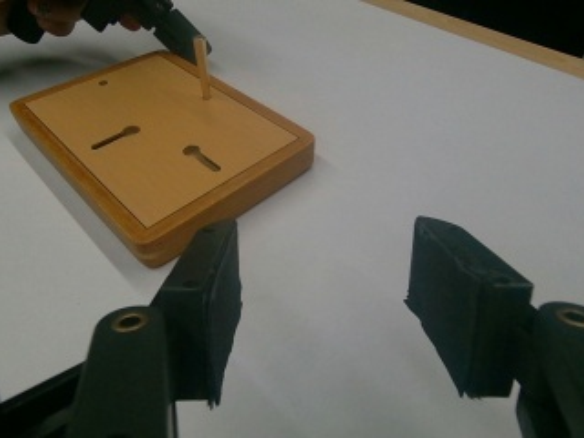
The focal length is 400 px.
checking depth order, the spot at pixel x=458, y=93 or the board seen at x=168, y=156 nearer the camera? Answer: The board seen at x=168, y=156
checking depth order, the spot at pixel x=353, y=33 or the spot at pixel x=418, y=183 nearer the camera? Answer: The spot at pixel x=418, y=183
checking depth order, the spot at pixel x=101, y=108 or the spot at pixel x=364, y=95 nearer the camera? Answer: The spot at pixel x=101, y=108
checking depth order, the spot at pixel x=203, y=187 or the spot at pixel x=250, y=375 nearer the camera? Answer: The spot at pixel x=250, y=375
